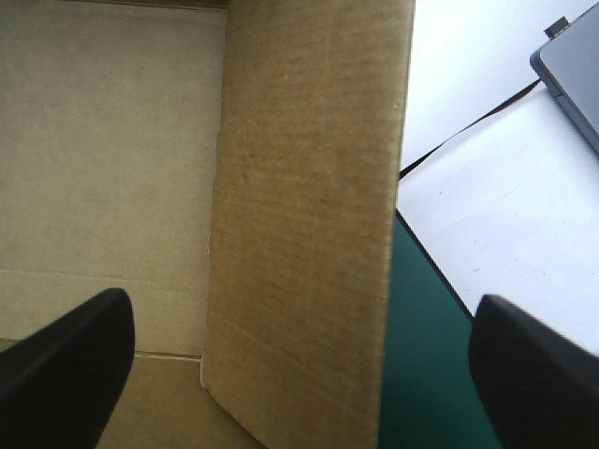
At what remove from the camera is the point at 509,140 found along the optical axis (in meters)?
0.254

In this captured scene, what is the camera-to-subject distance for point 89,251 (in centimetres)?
24.6

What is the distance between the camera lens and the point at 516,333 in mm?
100

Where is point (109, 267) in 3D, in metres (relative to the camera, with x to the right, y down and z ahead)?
(-0.100, 0.034, 0.246)

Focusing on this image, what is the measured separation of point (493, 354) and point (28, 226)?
235 millimetres

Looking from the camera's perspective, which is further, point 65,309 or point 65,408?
point 65,309

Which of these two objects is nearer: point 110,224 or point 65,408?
point 65,408

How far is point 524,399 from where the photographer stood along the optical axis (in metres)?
0.097

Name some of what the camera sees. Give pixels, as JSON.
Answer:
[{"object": "upright box wall", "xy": [309, 187]}]

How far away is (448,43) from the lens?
0.257 m

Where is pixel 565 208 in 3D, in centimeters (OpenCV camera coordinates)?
(14.4, 0.3, 25.2)

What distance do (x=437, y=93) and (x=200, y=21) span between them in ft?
0.437

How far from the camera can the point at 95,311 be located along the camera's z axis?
102 mm

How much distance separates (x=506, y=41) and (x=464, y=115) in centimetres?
4.5

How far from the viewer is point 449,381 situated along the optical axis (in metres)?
0.243

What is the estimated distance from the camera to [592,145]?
0.247 meters

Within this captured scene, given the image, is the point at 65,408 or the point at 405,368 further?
the point at 405,368

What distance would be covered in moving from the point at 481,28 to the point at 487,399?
209mm
